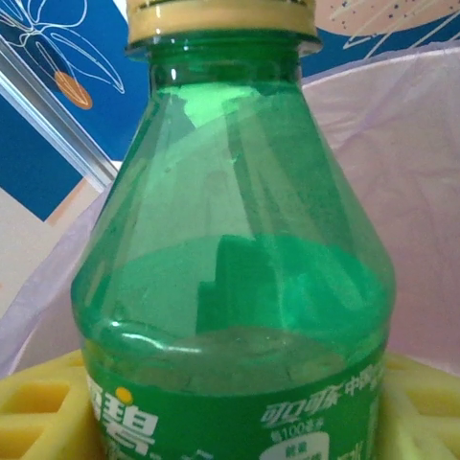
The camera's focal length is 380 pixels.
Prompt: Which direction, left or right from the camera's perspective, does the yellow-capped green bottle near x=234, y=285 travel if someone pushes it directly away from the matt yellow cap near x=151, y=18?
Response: right

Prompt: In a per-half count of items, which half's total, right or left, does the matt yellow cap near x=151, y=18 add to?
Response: left

